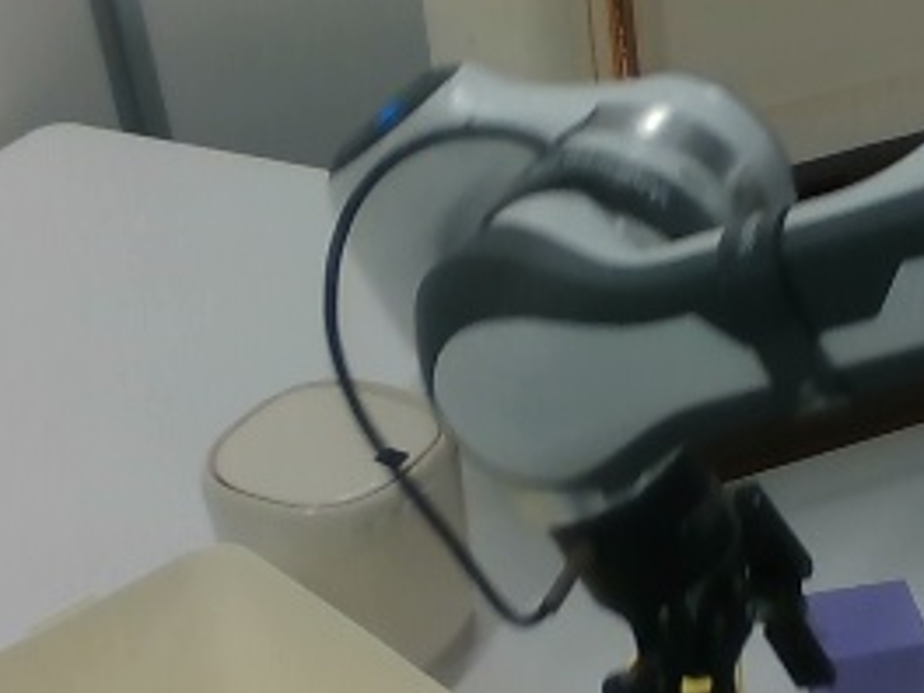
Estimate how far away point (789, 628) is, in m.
0.987
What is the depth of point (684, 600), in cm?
90.9
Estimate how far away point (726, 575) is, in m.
0.934
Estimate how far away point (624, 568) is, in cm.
88.7
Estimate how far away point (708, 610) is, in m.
0.916
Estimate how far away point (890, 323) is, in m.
0.669
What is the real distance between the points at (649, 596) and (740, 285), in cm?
24.8
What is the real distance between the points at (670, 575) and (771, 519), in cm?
10.3
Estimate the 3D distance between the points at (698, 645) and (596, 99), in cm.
24.7
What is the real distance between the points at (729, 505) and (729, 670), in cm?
7.1
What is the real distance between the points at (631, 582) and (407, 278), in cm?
16.4
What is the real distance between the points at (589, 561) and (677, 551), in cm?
3.8
